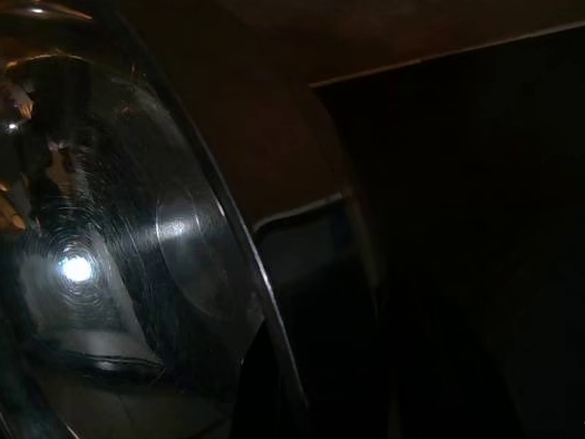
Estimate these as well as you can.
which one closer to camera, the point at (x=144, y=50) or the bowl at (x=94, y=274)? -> point at (x=144, y=50)
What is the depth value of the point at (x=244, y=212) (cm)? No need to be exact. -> 6
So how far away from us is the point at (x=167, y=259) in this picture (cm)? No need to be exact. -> 16
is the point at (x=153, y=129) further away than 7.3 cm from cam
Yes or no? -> yes
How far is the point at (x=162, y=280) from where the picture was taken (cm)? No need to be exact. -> 16
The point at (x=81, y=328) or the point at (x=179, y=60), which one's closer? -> point at (x=179, y=60)
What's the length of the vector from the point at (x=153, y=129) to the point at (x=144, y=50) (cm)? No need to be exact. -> 8
